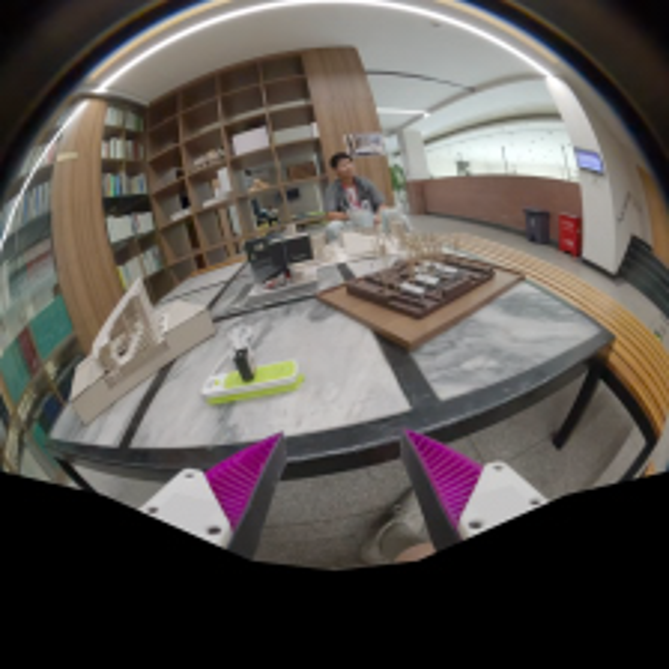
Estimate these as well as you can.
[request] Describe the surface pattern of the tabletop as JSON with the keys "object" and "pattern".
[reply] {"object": "tabletop", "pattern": "grey and white marble-like veining, divided by dark strips"}
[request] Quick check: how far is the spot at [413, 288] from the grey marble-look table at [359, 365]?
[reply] ~29.8 centimeters
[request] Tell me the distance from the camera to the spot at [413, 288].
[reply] ~66.6 centimeters
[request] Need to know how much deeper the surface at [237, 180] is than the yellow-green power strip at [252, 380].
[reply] ~231.9 centimeters
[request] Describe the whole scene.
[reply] A gripper with two jaws faces a table holding several model-like objects and a bright green and white item. Behind it, a person sits in front of tall wooden shelves, some filled with books. To the right are a slatted bench, bins and a bright open area behind a low brown wall.
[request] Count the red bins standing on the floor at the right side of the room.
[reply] There is one red bin.
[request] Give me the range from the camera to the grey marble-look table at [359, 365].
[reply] ~49.5 centimeters
